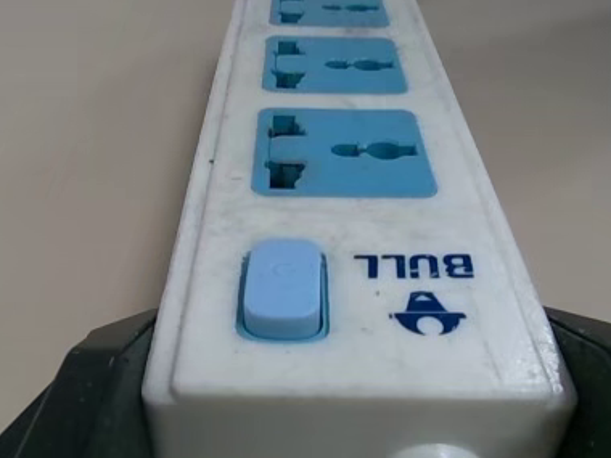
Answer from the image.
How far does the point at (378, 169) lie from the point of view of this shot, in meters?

~0.119 m

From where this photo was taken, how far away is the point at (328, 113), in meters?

~0.136 m

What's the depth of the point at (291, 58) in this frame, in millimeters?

~158 mm

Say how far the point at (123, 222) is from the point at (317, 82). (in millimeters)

~59 mm

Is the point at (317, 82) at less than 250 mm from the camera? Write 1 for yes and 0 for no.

1

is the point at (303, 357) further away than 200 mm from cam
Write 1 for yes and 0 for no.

0

